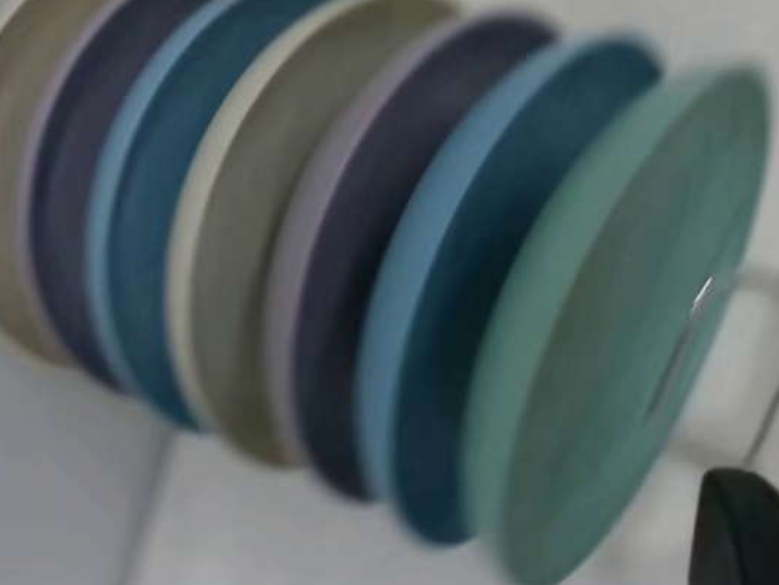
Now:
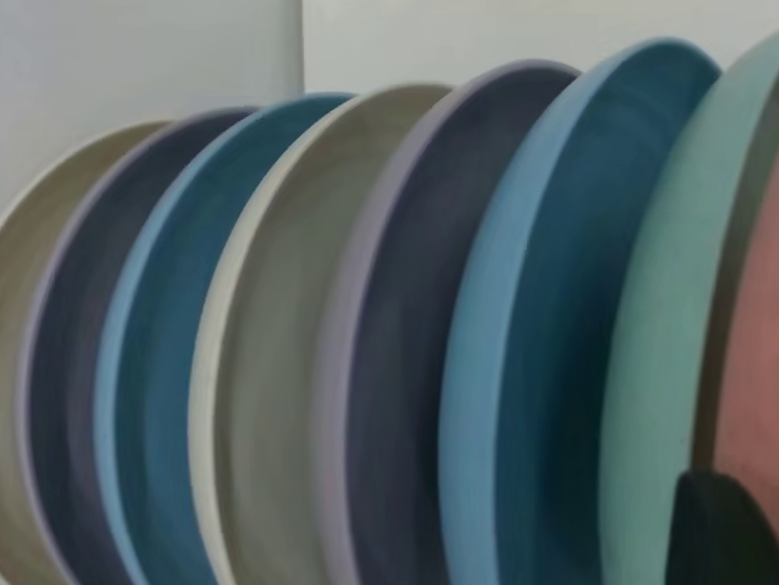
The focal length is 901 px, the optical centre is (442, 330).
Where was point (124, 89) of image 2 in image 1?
out of view
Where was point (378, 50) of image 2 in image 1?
out of view
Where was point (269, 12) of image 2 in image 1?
out of view
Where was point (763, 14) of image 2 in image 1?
[714, 29]
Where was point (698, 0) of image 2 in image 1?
out of view
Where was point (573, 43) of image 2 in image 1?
out of view
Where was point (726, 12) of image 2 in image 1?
[687, 17]
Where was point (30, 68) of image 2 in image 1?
out of view
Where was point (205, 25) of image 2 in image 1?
out of view
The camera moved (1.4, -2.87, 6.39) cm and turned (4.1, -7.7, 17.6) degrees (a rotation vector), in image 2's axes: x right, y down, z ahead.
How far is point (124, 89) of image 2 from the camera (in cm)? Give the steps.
Match in image 1: out of view, so can't triangulate
Depth by eye ~ 37.3 cm
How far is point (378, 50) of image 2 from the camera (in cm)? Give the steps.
Match in image 1: out of view, so can't triangulate
Depth by eye ~ 44.3 cm
